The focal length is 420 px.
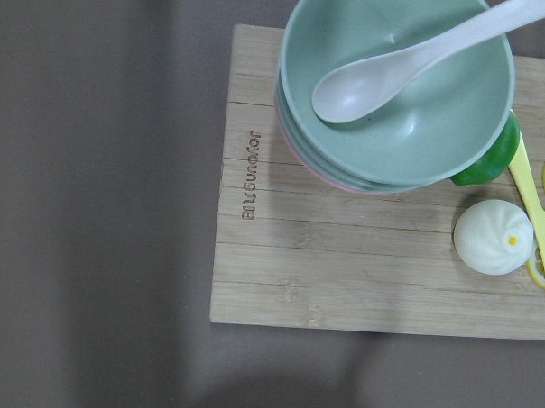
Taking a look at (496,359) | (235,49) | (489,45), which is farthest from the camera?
(496,359)

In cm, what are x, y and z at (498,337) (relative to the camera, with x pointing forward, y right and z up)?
(35.0, 19.1, -11.3)

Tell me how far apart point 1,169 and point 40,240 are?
6.3cm

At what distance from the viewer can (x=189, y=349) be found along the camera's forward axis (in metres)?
0.339

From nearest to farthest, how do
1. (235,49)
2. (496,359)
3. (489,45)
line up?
(489,45) → (235,49) → (496,359)

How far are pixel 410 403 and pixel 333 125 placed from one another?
9.59 inches

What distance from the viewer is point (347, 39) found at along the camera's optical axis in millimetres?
284

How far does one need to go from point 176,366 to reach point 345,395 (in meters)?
0.141

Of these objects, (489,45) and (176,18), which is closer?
(489,45)

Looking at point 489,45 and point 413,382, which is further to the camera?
point 413,382

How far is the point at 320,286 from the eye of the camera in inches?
13.33

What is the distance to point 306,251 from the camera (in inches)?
13.28

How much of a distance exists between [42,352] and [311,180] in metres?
0.254

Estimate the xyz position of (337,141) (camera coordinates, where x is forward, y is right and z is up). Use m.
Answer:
(0.278, 0.044, 0.042)

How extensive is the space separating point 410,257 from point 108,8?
1.039ft

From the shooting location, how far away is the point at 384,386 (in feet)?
1.144

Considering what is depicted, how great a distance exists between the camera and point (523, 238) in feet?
1.029

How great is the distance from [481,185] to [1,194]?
389 millimetres

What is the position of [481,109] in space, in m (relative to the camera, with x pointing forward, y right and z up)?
(0.253, 0.128, 0.058)

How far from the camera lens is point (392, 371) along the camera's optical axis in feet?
1.144

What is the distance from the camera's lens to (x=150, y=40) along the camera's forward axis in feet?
1.103

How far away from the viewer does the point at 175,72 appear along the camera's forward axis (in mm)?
337

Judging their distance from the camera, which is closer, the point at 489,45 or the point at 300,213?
the point at 489,45
